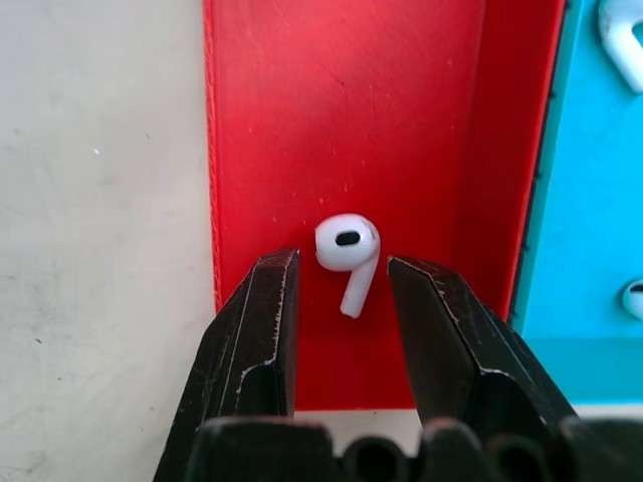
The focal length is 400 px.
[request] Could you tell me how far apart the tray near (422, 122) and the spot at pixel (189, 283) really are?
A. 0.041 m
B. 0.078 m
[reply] B.
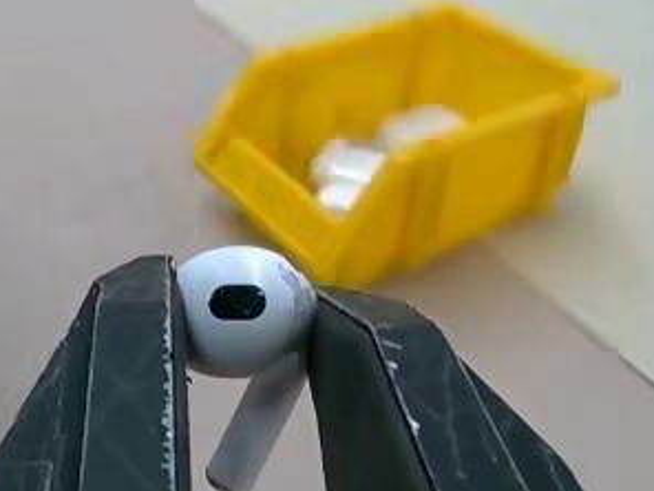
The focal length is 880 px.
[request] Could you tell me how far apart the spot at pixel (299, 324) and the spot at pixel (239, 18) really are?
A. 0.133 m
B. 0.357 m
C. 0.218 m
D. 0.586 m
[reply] D.
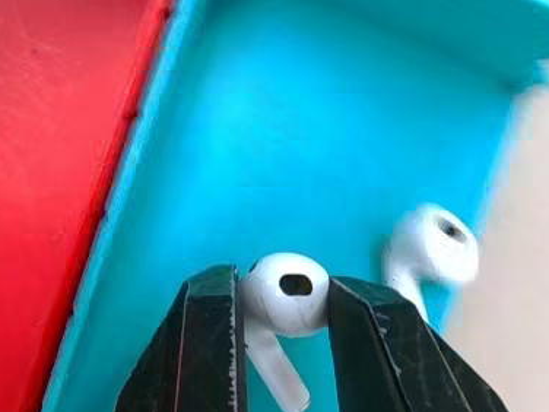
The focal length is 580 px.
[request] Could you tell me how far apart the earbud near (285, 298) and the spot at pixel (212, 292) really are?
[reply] 0.018 m.
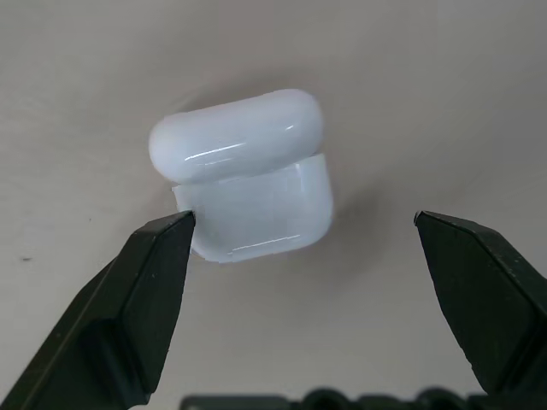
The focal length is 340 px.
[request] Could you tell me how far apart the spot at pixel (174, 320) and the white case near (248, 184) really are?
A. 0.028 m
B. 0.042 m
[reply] B.
